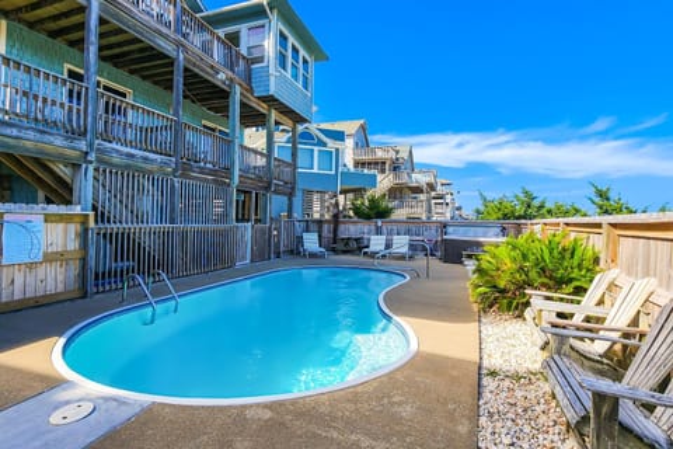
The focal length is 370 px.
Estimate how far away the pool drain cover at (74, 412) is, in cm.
262.1
